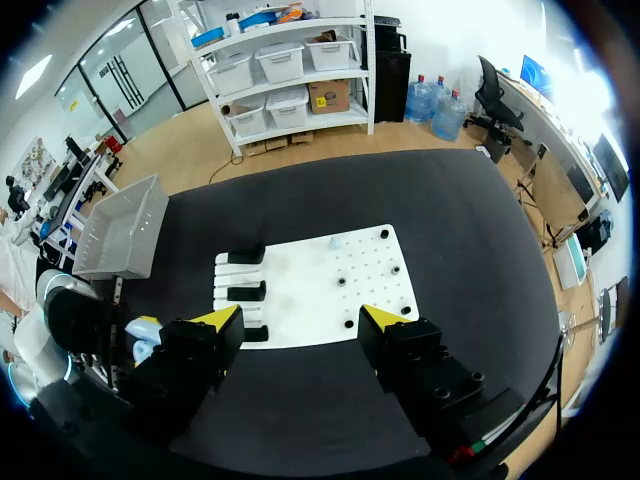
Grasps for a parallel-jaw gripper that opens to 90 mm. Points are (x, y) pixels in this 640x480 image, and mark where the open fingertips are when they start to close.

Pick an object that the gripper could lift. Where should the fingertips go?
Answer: [[250, 282], [251, 310]]

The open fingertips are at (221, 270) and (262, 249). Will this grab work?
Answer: No

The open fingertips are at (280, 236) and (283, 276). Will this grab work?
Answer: No

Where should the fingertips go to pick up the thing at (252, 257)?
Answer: [[237, 277], [267, 240]]

